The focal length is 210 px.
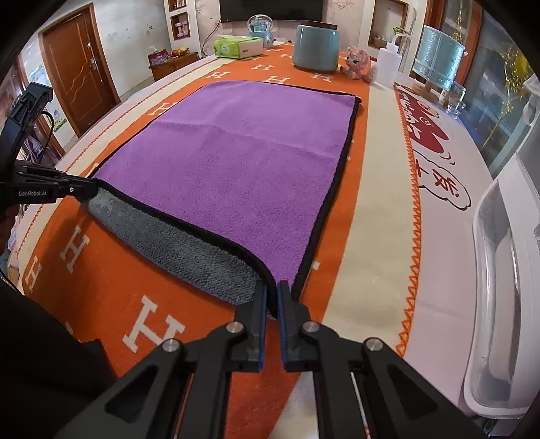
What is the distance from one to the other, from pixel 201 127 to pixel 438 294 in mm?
332

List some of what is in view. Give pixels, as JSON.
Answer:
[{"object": "white plastic bin", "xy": [500, 287]}, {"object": "green tissue pack", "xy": [238, 45]}, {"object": "pink toy", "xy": [360, 62]}, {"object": "teal jar", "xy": [315, 45]}, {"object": "white squeeze bottle", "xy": [388, 65]}]

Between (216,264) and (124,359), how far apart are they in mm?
116

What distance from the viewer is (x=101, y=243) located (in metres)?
0.16

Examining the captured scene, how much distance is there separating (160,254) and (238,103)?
9.81 inches

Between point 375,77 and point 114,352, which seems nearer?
point 114,352

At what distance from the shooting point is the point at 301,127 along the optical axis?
0.776 feet

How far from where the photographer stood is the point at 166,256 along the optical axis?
0.15 meters

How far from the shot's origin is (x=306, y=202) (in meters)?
0.18

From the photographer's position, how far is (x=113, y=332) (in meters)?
0.12

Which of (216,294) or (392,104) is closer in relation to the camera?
(216,294)

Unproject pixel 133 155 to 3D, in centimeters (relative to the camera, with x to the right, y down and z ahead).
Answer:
(-18.5, -10.3, 22.0)

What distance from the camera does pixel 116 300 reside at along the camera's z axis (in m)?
0.13

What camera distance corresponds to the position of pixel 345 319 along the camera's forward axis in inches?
5.26

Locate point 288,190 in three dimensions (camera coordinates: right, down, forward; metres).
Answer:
(0.016, -0.038, 0.185)

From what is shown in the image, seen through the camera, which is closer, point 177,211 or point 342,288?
point 342,288

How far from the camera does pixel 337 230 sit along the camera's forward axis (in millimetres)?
170

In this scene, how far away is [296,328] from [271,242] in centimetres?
9.0
